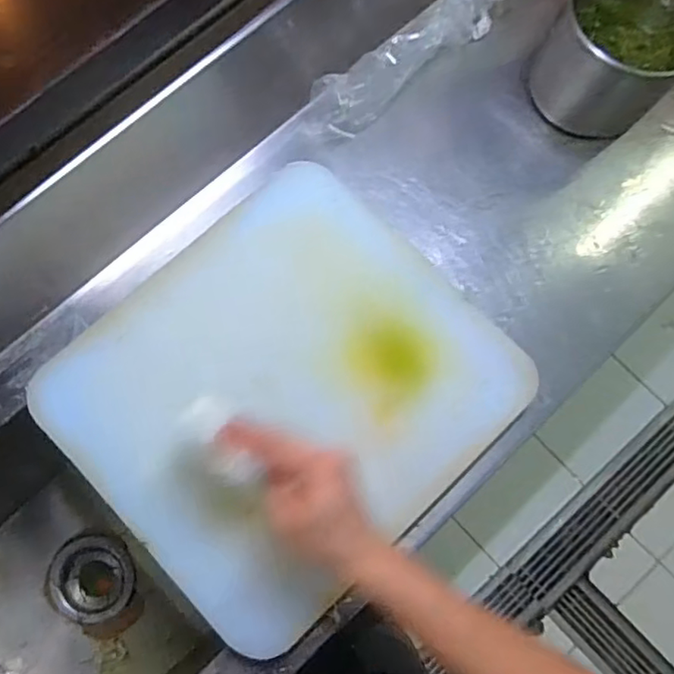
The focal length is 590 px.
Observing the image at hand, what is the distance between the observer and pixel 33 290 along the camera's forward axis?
556mm

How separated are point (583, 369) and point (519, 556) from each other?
2.880 feet

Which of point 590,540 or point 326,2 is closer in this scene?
point 326,2

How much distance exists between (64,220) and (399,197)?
1.158 ft

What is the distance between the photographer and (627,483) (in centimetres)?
148.3

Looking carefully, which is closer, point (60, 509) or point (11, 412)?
point (11, 412)

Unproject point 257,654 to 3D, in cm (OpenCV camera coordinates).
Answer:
(-7.0, 27.7, 47.8)

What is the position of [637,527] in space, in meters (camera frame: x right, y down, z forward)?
(0.683, 0.451, 1.452)

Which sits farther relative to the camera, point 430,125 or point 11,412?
point 430,125

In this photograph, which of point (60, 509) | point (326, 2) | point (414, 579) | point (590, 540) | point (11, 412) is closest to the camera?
point (414, 579)

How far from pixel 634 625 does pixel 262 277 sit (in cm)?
127.1

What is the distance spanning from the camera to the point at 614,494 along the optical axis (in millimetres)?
1472

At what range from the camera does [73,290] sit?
0.585 metres

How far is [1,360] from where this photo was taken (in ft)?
1.797

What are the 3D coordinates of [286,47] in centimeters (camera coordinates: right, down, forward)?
(-5.9, -29.1, 64.1)

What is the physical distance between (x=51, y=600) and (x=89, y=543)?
3.44 inches

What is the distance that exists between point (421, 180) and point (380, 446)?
30.6 centimetres

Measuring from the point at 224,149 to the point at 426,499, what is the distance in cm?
42.1

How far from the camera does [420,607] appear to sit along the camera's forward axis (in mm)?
399

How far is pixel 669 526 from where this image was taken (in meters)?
1.448

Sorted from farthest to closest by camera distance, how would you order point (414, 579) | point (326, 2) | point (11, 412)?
1. point (326, 2)
2. point (11, 412)
3. point (414, 579)

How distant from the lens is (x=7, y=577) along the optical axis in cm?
69.3

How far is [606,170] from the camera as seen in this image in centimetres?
73.6
